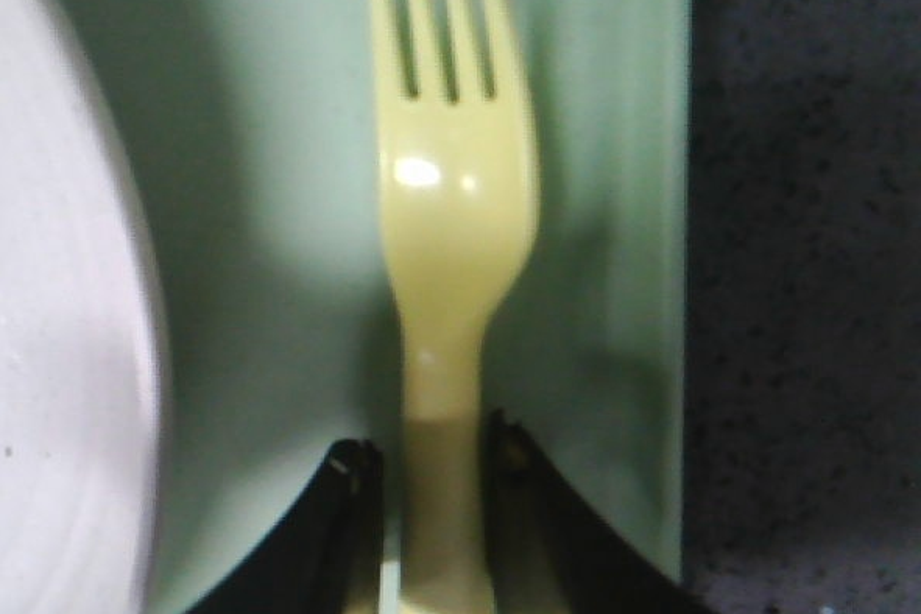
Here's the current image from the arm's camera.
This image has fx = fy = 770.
Operator: Would you say the tray near 282,240 is left or right of the gripper?
Robot: left
Operator: Measure the gap from the fingertips to the fork near 444,194. Use inches. A rough figure will do. Say it as you would aloud.
Robot: two inches
